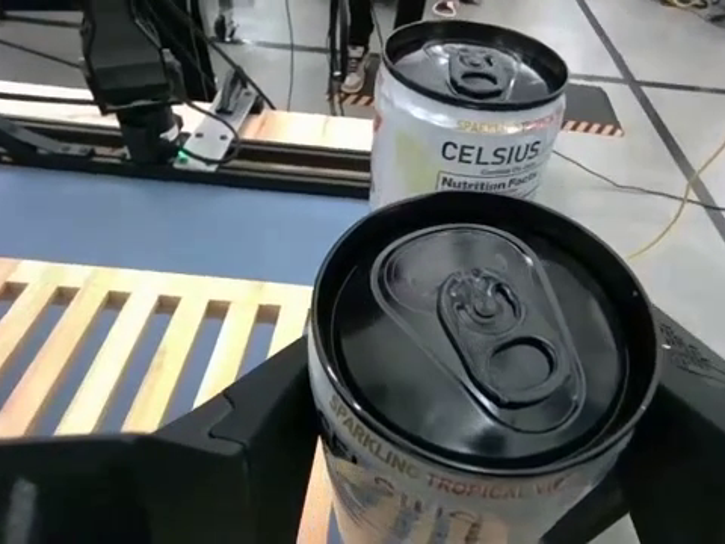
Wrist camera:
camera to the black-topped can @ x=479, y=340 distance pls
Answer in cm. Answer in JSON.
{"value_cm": 8.1}
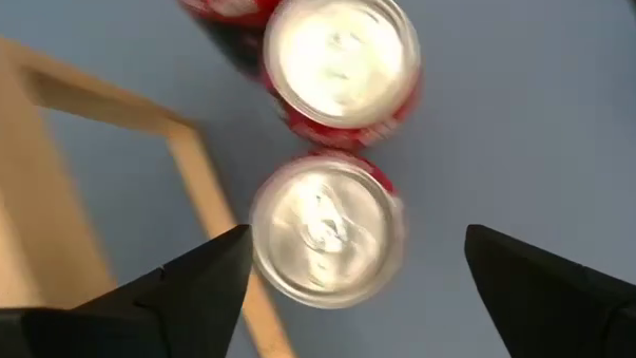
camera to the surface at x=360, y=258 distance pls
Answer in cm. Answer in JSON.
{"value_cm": 13.3}
